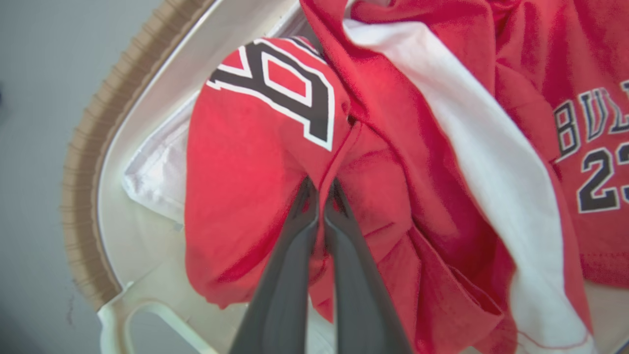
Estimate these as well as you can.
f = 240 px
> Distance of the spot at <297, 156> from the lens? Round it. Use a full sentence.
The spot at <297, 156> appears at a camera distance of 9 centimetres.
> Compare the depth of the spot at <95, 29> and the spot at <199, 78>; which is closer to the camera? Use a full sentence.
For the spot at <95, 29> versus the spot at <199, 78>, closer to the camera is the spot at <199, 78>.
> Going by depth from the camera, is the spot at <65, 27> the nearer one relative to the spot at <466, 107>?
no
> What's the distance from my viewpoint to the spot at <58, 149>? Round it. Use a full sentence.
The distance from the camera to the spot at <58, 149> is 24 centimetres.
